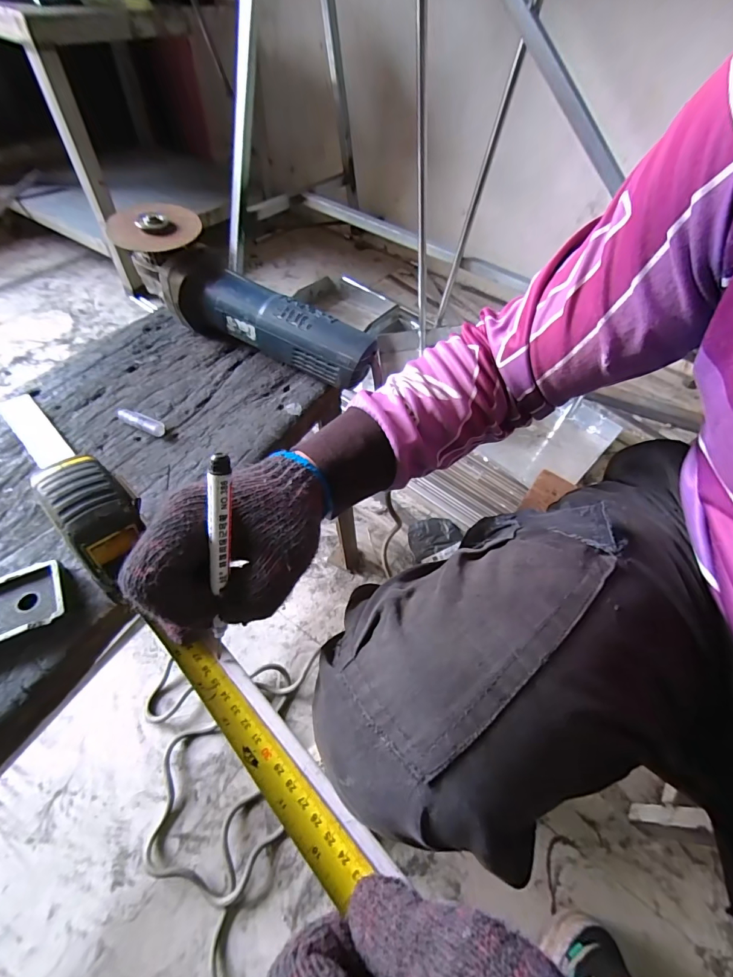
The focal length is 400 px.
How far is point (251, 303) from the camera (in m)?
0.381
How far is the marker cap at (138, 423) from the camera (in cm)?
36.4
